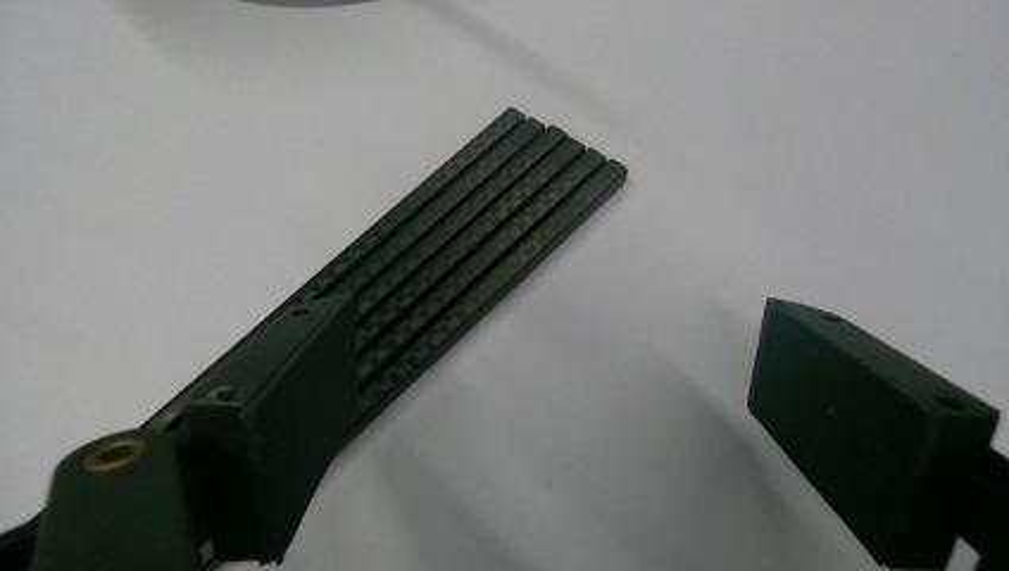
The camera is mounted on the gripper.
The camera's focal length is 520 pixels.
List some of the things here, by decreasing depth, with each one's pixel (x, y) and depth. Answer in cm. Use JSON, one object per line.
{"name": "black carbon fiber strip", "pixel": [396, 241], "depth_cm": 12.9}
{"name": "black carbon fiber strip", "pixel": [531, 248], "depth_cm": 12.7}
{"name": "black carbon fiber strip", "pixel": [439, 300], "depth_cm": 12.1}

